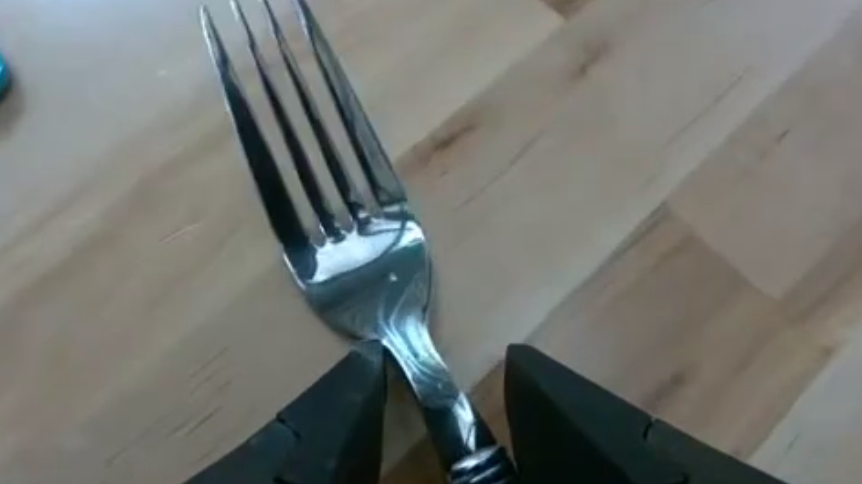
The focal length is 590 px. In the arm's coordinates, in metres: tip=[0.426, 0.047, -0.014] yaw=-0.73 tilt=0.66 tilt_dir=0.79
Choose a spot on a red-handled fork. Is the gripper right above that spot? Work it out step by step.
Red-handled fork: at (355, 249)
Where the gripper would land: (450, 373)
Error right in the image: about -0.018 m
Error up in the image: about 0.022 m
Image right, in the arm's axes = (cos(yaw), sin(yaw)) = (cos(-0.73), sin(-0.73)) = (0.745, -0.667)
Image up, in the arm's axes = (-sin(yaw), cos(yaw)) = (0.667, 0.745)
Move = error right * image right + error up * image up = -0.018 * (0.745, -0.667) + 0.022 * (0.667, 0.745) = (0.001, 0.028) m
Goal = tip + move = (0.426, 0.047) + (0.001, 0.028) = (0.427, 0.075) m
Distance to move = sqrt(0.001^2 + 0.028^2) = 0.028 m
Lined up (within 0.02 m)? 0.028 >= 0.02, so no
